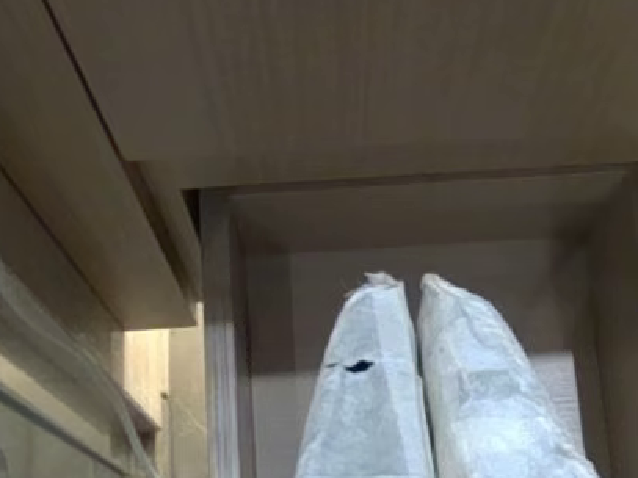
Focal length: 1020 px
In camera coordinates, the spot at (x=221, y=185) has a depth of 58.2 cm.
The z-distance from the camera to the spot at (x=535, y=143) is 54.3 cm.
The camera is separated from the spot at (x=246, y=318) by 71.7 cm.
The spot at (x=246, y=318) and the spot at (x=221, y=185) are 16.0 cm apart.
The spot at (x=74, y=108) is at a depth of 45.7 cm.
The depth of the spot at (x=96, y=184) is 53.6 cm.
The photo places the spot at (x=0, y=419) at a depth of 55.0 cm.
